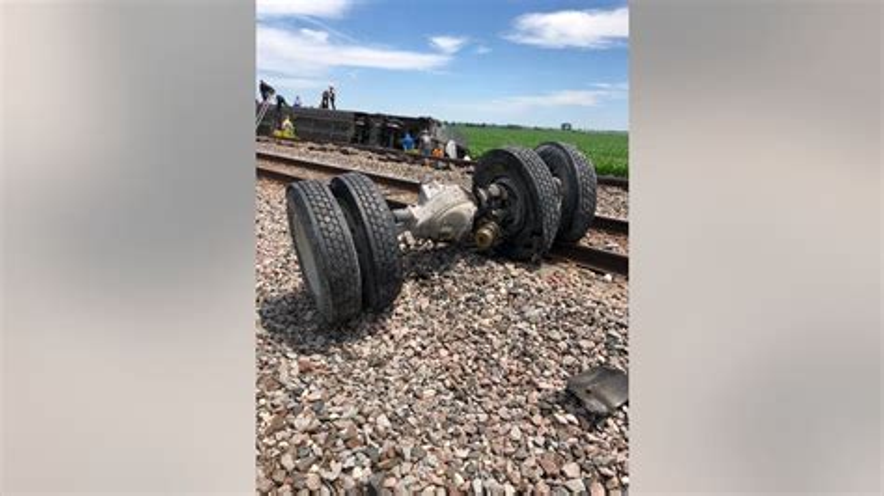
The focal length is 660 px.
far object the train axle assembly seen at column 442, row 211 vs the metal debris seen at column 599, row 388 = The train axle assembly.
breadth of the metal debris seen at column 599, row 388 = 1 foot.
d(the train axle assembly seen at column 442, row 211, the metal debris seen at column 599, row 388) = 6 feet.
